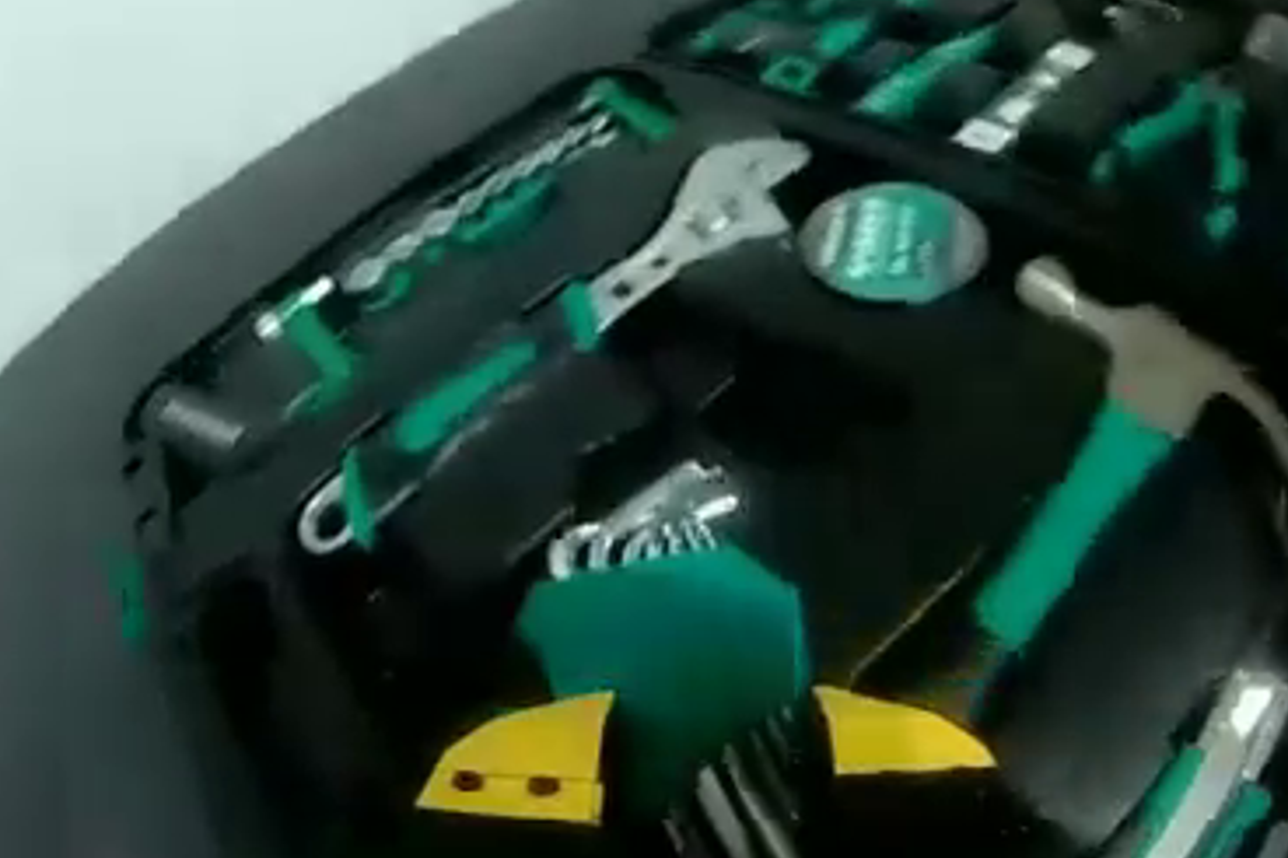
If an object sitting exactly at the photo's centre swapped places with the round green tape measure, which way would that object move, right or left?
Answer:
Right
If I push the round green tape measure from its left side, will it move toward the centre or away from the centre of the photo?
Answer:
Away from the centre
